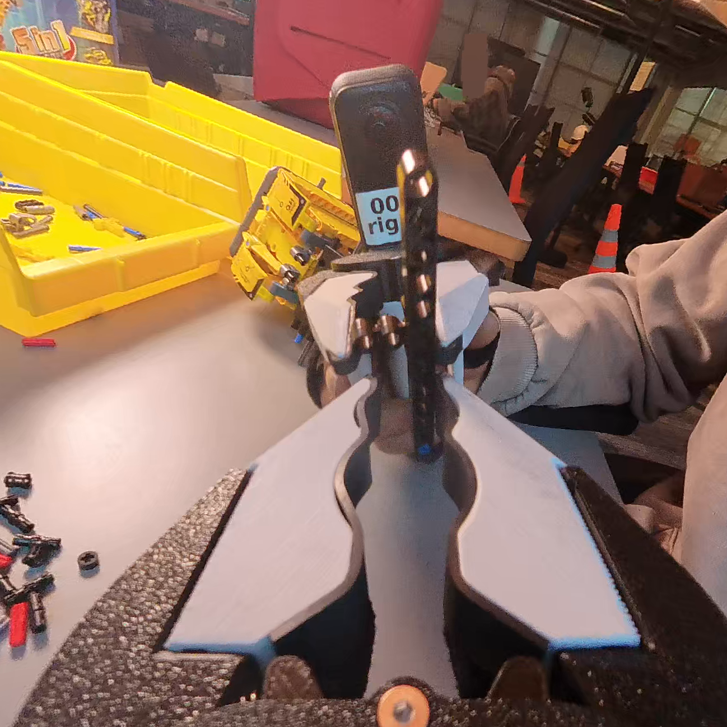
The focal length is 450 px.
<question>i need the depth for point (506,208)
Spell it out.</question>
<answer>eight hundred sixty-eight millimetres</answer>
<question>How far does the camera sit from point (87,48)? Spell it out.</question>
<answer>six hundred eleven millimetres</answer>
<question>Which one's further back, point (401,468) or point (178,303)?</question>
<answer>point (178,303)</answer>
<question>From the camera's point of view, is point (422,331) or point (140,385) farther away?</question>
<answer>point (140,385)</answer>
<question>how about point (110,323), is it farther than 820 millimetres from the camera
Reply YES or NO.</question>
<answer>NO</answer>
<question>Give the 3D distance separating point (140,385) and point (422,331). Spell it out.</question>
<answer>two hundred forty-two millimetres</answer>
